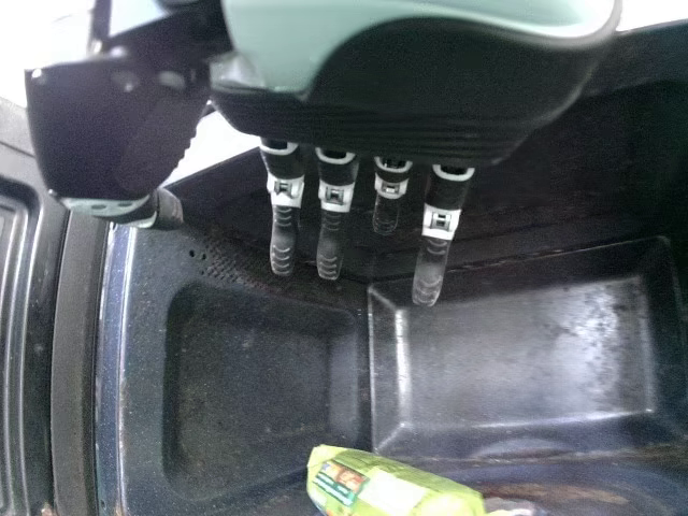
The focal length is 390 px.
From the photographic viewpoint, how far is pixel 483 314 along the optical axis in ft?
1.21

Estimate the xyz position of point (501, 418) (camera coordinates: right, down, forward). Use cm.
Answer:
(13.5, 17.5, 33.1)

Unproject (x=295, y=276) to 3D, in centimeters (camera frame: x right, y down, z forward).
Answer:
(-5.0, 3.5, 30.9)

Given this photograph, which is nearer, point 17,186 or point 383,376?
point 17,186

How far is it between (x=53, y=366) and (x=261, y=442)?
152 mm

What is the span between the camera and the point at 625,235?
289 millimetres

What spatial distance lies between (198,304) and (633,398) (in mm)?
355

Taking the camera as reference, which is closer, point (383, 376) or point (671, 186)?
point (671, 186)

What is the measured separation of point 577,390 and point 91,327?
0.37m

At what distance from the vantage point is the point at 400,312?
407 mm

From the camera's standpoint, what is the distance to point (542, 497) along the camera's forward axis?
0.708 ft

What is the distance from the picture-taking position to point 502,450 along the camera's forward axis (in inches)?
11.98

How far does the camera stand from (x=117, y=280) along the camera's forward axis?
17.8cm

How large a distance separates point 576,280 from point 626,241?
0.192 ft

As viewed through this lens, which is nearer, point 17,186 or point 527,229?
point 17,186

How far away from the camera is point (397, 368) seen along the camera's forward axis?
1.281 feet

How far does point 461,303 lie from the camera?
1.256 feet

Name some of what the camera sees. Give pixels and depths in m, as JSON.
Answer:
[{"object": "green packet", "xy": [398, 493], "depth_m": 0.158}]
